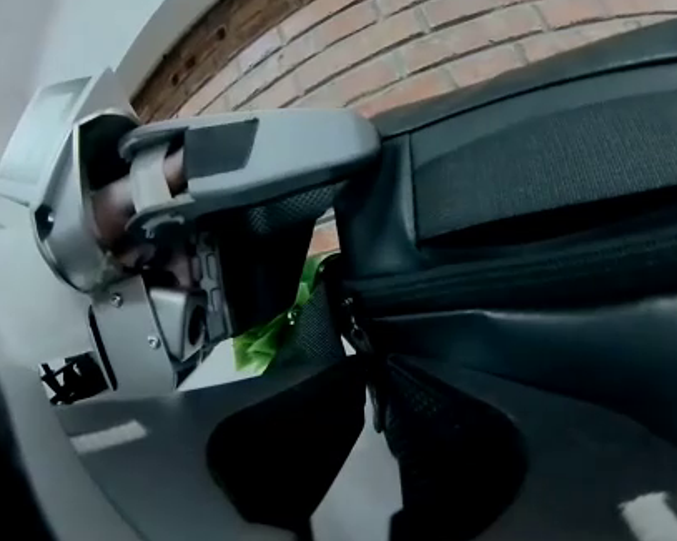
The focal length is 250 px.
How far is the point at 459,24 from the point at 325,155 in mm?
391

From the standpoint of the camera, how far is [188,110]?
0.515 metres

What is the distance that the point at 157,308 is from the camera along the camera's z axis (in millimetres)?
119

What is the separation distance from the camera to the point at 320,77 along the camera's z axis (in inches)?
14.31

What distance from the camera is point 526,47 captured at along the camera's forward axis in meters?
0.213

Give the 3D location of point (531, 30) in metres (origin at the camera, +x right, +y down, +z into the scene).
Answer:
(0.273, -0.349, 0.197)

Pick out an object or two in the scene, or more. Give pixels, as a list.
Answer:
- bag (632, 197)

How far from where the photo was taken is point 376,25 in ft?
0.951

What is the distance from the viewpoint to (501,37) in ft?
0.730

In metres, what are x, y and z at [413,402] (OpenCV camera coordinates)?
(0.021, 0.039, 0.068)

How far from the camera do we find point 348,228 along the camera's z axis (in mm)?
109

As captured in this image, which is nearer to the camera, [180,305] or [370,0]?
[180,305]

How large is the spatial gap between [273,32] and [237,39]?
10.2 cm

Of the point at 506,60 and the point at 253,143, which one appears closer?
the point at 253,143

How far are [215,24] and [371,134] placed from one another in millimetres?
652

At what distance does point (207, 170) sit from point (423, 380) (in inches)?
4.38

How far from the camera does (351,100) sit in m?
0.359

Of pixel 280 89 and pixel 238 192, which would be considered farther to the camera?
pixel 280 89
